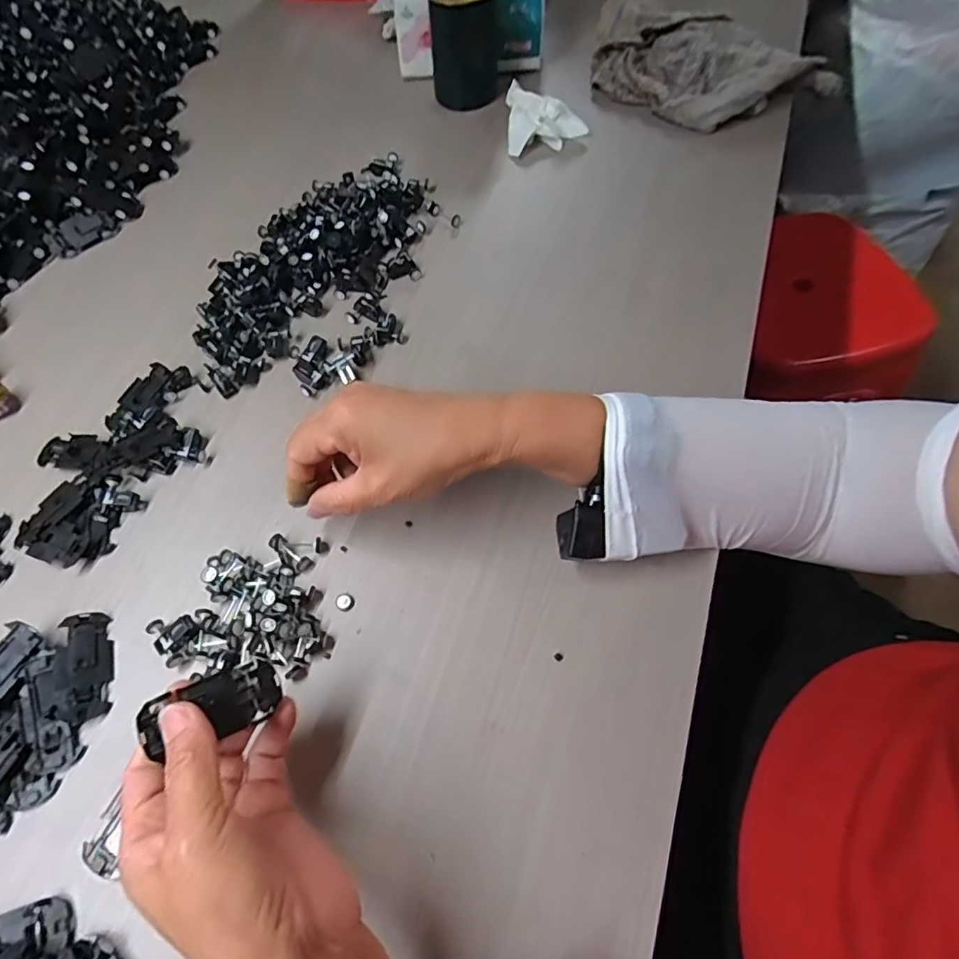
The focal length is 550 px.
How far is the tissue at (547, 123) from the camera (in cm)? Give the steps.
Edge pixels: (507, 130), (589, 130)
Real size ≈ 8.5 cm
Size in the image = 589 - 507 = 82 px
Depth = focal length × real size / size in the image = 550 × 8.5 / 82 = 57.0 cm
